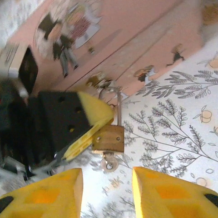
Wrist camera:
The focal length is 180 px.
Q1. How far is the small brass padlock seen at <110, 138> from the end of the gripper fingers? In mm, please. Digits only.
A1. 69

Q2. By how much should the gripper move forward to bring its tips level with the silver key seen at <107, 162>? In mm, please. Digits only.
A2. 56

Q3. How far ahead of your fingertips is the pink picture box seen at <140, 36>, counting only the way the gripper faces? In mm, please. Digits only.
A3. 103

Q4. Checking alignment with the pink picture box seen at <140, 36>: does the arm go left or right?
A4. right

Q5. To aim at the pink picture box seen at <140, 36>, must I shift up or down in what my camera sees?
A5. up

